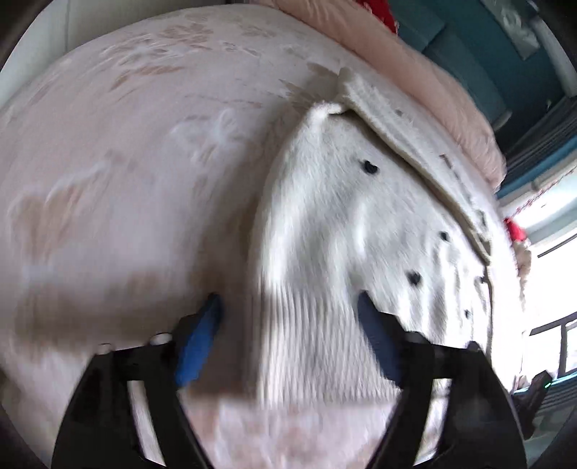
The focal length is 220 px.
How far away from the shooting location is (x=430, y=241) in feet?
0.729

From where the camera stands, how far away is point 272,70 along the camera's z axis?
9.35 inches

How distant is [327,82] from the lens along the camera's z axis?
0.300 meters

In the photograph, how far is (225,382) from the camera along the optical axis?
0.093m

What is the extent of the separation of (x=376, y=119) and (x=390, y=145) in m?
0.048

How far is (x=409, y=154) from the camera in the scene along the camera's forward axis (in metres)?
0.270

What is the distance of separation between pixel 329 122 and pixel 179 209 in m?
0.180

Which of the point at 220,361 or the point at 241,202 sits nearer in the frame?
the point at 220,361

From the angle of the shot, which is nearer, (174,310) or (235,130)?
(174,310)

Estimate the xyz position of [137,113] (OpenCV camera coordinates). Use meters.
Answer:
(-0.121, -0.096, 0.127)

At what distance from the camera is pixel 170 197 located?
11.8cm

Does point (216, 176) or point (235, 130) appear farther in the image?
point (235, 130)

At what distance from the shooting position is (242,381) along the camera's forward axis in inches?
3.79

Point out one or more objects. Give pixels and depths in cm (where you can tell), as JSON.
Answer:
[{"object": "pink quilt", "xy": [443, 83], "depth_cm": 68.3}, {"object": "dark blue wall", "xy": [505, 61]}, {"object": "pink butterfly bedspread", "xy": [126, 162], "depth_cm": 11.2}, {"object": "small white knit cardigan", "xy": [346, 231]}]

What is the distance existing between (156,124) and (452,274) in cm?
35.6

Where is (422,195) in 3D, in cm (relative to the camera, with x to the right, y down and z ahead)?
(18.4, -5.2, 26.2)

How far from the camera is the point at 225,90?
180mm

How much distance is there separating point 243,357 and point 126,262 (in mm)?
80
